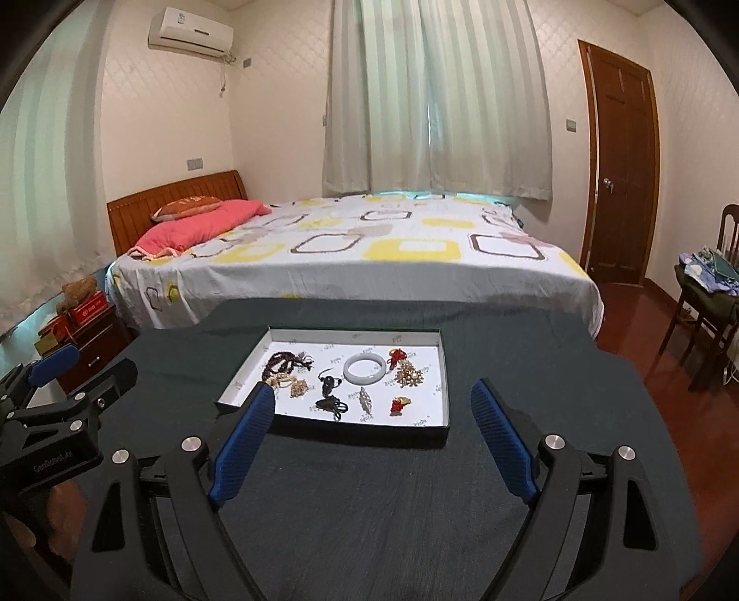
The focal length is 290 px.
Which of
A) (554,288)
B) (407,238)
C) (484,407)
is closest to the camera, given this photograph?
(484,407)

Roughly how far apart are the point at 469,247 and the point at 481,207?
0.939m

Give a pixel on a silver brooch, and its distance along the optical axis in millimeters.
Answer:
(364, 398), 395 millimeters

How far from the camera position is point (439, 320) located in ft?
1.930

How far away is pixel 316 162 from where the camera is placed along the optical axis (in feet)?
6.463

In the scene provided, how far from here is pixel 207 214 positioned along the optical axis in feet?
4.473

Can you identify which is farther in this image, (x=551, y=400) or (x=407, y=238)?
(x=407, y=238)

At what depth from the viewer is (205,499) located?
0.049 m

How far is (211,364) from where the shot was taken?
48.3 cm

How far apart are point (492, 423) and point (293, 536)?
10.48 inches

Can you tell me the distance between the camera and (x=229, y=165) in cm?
202.9

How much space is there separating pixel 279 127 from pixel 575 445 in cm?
252.8

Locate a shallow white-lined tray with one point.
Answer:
[439, 370]

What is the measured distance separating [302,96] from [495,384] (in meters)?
2.343

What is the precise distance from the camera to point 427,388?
0.404 m

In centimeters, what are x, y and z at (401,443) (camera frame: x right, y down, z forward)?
(3.5, 16.6, 32.5)

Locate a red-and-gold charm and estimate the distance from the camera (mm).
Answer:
(399, 405), 375 mm

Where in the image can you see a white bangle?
(364, 368)

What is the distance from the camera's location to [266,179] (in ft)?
6.899

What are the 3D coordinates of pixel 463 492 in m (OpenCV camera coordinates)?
(0.099, 0.201, 0.255)

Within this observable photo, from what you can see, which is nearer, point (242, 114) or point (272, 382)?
point (272, 382)
